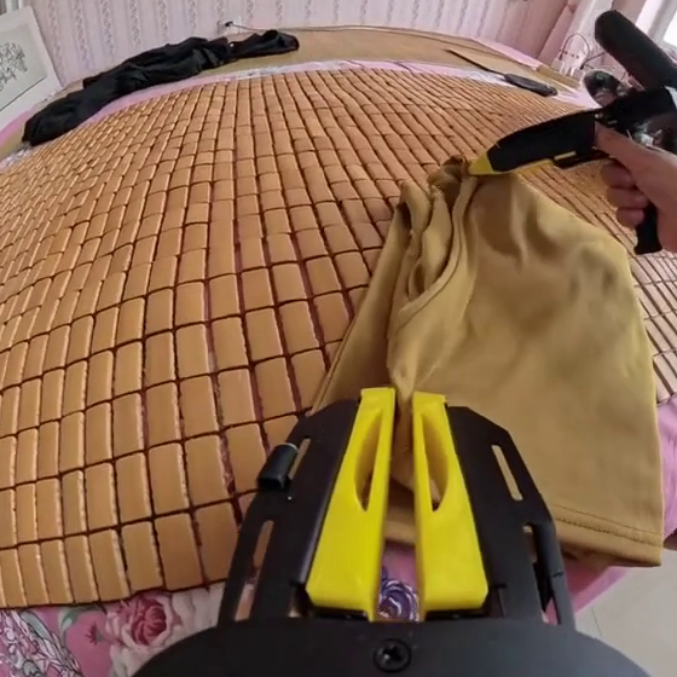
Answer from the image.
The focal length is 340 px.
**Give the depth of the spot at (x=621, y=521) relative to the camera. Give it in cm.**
Approximately 14.6cm.

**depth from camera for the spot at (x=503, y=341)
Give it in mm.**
I'd estimate 221mm.

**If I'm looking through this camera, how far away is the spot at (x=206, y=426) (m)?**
Its depth is about 0.196m.

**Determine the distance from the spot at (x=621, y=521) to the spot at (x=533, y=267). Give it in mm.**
200mm

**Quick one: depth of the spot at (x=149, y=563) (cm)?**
It's about 15.0cm away.

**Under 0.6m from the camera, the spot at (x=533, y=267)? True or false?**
True

